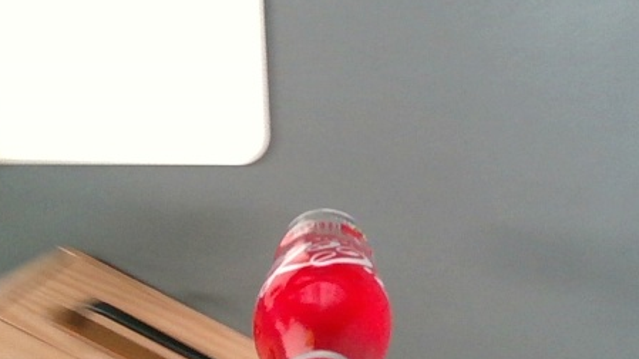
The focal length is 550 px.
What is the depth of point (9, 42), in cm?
54.5
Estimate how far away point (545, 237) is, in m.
0.589
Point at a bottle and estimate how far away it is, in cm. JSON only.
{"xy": [322, 308], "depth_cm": 17.5}
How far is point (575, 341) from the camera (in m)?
0.626
